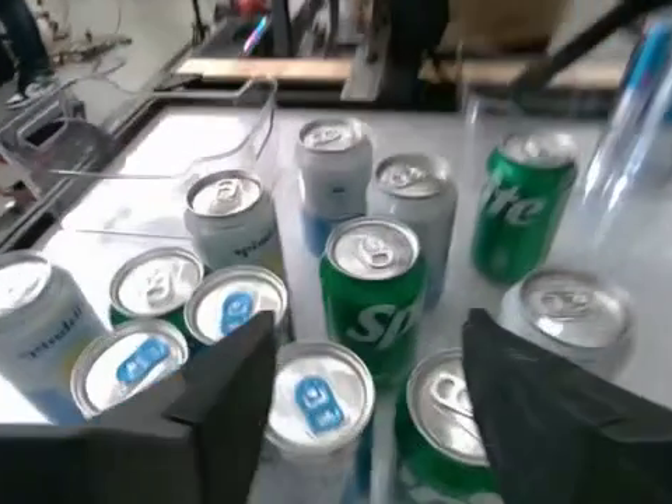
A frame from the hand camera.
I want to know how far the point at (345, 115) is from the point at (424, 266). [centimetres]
They're about 43.1 centimetres apart.
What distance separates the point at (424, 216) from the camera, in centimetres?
Its depth is about 30.9 centimetres.
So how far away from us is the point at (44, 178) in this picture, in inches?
18.6 inches, roughly.
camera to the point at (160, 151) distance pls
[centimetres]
Approximately 61.2 centimetres.
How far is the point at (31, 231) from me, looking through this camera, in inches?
19.0 inches.
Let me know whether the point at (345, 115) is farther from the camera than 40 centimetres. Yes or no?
yes
